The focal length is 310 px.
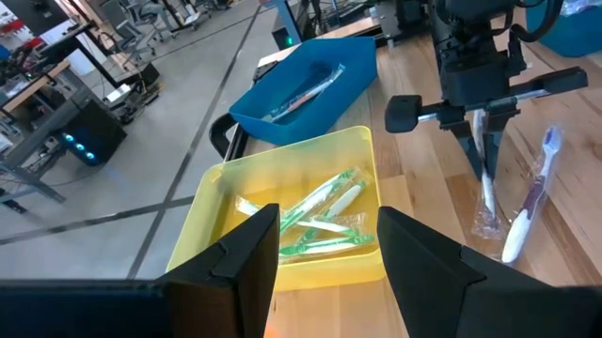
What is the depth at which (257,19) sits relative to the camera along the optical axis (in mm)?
4418

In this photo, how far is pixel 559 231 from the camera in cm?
27.8

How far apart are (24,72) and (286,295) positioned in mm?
4026

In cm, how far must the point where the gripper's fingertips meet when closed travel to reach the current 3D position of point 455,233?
25.9

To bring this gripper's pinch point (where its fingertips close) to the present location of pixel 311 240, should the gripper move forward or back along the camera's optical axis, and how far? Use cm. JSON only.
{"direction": "forward", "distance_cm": 25.2}

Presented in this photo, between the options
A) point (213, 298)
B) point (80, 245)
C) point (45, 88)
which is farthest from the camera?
point (45, 88)

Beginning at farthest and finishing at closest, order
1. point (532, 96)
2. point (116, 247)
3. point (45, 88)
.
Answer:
1. point (45, 88)
2. point (116, 247)
3. point (532, 96)

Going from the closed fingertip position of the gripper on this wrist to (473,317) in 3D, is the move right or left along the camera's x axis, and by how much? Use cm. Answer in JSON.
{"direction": "right", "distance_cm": 2.2}

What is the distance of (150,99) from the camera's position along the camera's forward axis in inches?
150.15

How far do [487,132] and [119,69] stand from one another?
497.4 cm

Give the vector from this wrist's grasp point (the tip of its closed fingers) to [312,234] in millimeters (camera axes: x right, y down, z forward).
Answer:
(2, 57, 261)

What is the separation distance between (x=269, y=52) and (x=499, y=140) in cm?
334.6

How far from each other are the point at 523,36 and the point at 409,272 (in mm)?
342

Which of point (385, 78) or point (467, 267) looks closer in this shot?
point (467, 267)

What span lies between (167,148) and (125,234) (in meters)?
0.900

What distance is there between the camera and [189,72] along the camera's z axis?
3.945 meters

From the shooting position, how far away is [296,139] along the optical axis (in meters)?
0.488

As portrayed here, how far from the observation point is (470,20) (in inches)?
10.62

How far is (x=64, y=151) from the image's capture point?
319.0cm

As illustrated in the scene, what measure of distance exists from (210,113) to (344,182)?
2.697 meters

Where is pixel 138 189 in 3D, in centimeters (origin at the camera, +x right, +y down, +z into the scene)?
(-131.6, 14.1, 242.8)

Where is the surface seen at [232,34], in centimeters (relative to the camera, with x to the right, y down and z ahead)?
(-101.0, -198.3, 437.0)

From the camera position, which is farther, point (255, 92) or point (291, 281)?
point (255, 92)

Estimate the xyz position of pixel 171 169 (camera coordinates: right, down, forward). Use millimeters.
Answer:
(-1050, -17, 2432)

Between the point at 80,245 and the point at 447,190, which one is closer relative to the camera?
the point at 447,190

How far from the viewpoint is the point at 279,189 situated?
1.543 feet

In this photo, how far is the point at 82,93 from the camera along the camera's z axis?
10.213 ft
